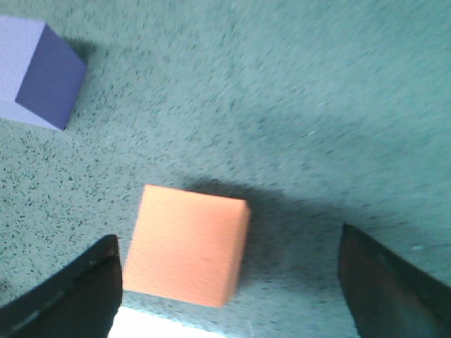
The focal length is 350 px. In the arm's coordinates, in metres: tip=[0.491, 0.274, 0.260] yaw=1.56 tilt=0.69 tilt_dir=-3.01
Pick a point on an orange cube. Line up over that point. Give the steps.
Orange cube: at (187, 246)
Spot straight below the gripper: (254, 266)
Gap right in the image ≈ -0.033 m
Gap up in the image ≈ 0.009 m
Image right, in the arm's axes = (cos(yaw), sin(yaw)) = (cos(1.56), sin(1.56)) = (0.011, 1.000)
Image up, in the arm's axes = (-sin(yaw), cos(yaw)) = (-1.000, 0.011)
Move = gap right · image right + gap up · image up = -0.033 · (0.011, 1.000) + 0.009 · (-1.000, 0.011) = (-0.009, -0.033) m
New position = tip + move = (0.491, 0.274) + (-0.009, -0.033) = (0.482, 0.241) m
Distance to move = √((-0.009)² + (-0.033)²) = 0.034 m
Lined up to begin with (within 0.02 m)? 0.034 ≥ 0.02, so no
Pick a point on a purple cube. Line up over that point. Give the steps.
Purple cube: at (43, 73)
Spot straight below the gripper: (254, 266)
Gap right in the image ≈ -0.138 m
Gap up in the image ≈ 0.131 m
Image right, in the arm's axes = (cos(yaw), sin(yaw)) = (cos(1.56), sin(1.56)) = (0.011, 1.000)
Image up, in the arm's axes = (-sin(yaw), cos(yaw)) = (-1.000, 0.011)
Move = gap right · image right + gap up · image up = -0.138 · (0.011, 1.000) + 0.131 · (-1.000, 0.011) = (-0.133, -0.137) m
New position = tip + move = (0.491, 0.274) + (-0.133, -0.137) = (0.358, 0.137) m
Distance to move = √((-0.133)² + (-0.137)²) = 0.191 m
Lined up to begin with (within 0.02 m)? 0.191 ≥ 0.02, so no
